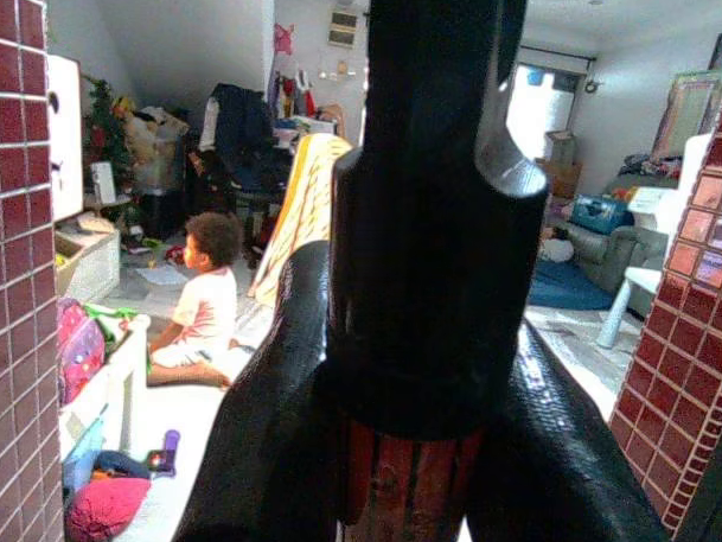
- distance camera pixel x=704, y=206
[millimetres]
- around 671 millimetres
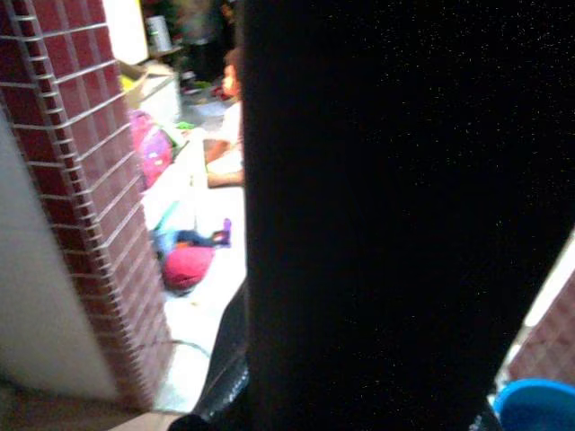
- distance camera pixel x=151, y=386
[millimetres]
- around 800 millimetres
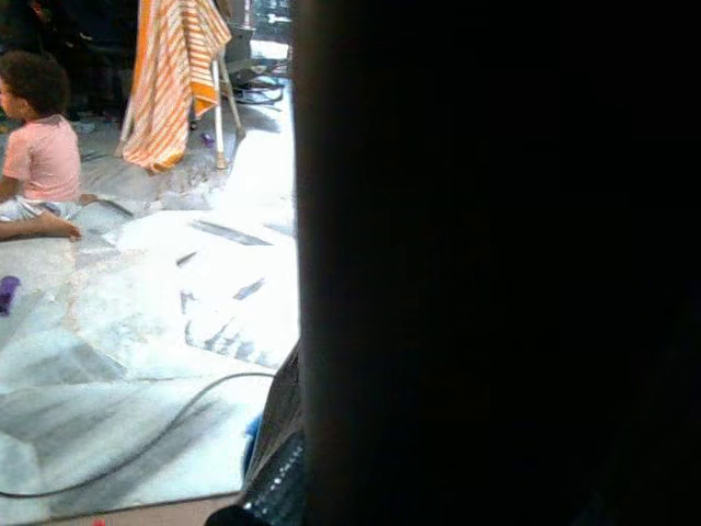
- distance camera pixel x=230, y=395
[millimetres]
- around 1029 millimetres
